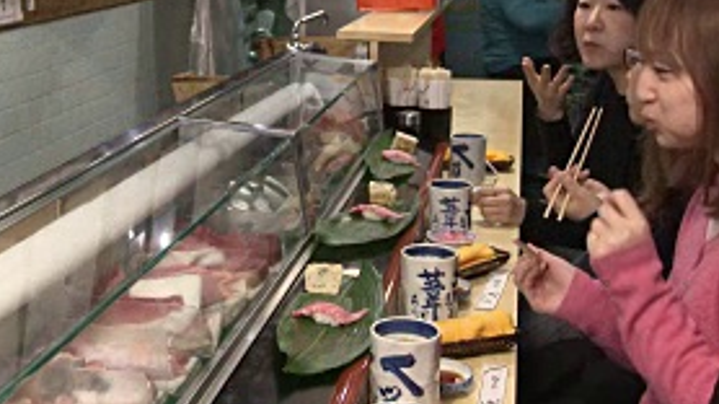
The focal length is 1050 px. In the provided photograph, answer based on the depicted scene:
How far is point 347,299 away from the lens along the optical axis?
2104 mm

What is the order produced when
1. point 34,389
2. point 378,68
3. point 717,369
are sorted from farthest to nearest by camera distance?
point 378,68 > point 717,369 > point 34,389

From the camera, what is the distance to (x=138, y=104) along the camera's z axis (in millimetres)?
5964

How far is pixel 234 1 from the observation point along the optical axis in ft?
22.7

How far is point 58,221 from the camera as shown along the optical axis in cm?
158

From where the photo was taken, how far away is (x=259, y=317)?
1.98 metres

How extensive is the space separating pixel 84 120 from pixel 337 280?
336 cm

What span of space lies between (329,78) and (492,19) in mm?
3564

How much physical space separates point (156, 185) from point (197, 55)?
4727mm

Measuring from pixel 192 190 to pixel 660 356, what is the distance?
0.86 meters

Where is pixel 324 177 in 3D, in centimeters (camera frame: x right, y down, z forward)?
(-9, -6, 275)

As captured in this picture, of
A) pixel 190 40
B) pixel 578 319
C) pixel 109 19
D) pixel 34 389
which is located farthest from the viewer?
pixel 190 40

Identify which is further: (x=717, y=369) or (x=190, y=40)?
(x=190, y=40)

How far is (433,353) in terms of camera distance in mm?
1709

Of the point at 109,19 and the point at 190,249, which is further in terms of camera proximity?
the point at 109,19

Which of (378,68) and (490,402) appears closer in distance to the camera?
(490,402)

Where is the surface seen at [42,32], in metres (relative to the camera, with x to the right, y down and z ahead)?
(-1.46, -0.78, 4.69)

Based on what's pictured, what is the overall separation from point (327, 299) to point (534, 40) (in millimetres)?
4752

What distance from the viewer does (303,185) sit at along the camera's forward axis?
245cm

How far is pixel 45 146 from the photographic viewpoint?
15.6 ft

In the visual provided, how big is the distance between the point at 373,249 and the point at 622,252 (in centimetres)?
77

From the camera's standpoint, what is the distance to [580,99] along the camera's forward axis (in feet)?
15.4

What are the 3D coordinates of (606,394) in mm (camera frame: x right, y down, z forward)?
(552, 432, 2521)
